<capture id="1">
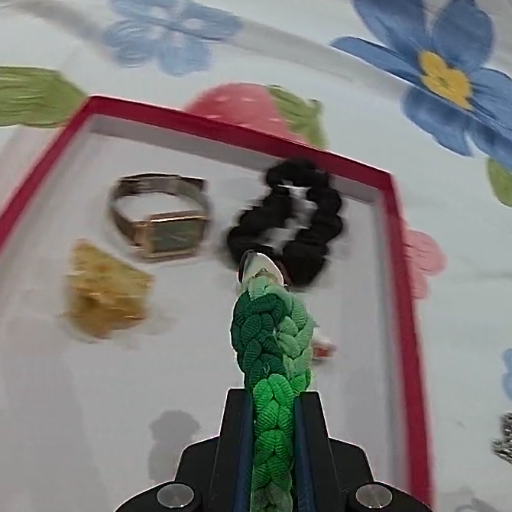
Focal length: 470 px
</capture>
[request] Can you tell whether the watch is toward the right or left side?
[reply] Left.
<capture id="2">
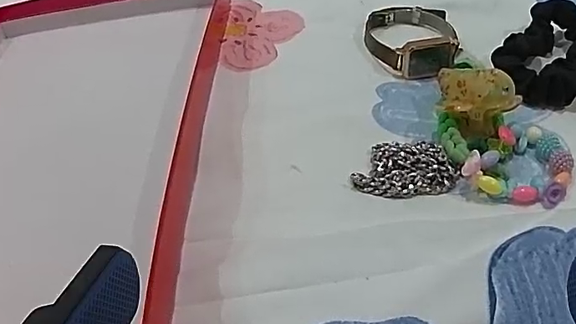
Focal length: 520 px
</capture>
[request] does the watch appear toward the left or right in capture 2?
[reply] Right.
